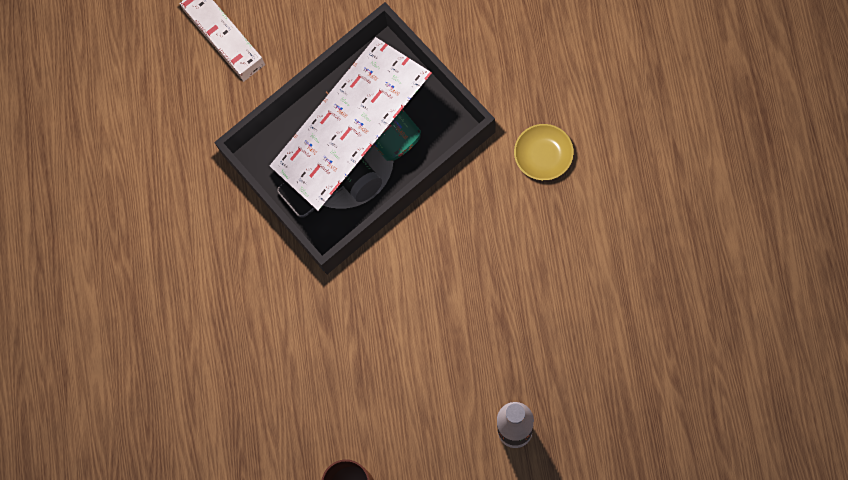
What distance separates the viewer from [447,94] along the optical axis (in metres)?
2.564

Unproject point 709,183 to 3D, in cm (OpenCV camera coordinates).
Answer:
(50.8, -10.0, 249.5)

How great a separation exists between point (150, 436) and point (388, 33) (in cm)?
84.8

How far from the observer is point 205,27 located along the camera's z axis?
2.588 metres

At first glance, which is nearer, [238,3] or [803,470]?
[803,470]

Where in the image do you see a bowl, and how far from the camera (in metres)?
(543, 152), 2.524 metres

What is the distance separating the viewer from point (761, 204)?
2.480 meters

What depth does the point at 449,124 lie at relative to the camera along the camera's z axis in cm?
254.9

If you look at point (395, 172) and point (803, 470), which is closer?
point (803, 470)

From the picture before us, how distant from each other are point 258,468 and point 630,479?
636mm

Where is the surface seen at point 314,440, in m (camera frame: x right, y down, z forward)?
(-0.189, 0.346, 2.424)

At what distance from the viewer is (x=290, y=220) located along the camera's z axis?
244.7 centimetres

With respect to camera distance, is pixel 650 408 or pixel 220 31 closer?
pixel 650 408

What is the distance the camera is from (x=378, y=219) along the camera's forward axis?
2451 mm

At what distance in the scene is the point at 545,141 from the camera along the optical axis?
2529 millimetres

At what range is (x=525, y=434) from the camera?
226.3cm

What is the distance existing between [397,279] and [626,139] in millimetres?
483

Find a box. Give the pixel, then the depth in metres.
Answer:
(224, 36), 2.581 metres

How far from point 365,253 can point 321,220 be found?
101mm
